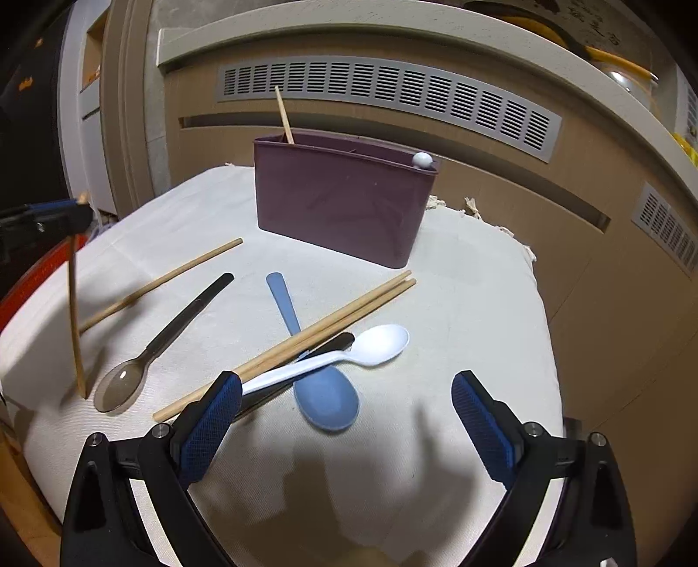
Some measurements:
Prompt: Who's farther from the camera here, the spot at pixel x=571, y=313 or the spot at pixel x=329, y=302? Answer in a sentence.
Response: The more distant is the spot at pixel x=571, y=313.

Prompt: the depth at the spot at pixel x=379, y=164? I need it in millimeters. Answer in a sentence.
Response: I'd say 206 mm.

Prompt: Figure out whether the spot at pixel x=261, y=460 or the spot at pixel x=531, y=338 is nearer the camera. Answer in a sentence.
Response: It looks like the spot at pixel x=261, y=460 is nearer.

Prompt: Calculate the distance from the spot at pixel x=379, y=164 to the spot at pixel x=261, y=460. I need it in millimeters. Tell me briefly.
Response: Roughly 231 mm in a straight line.

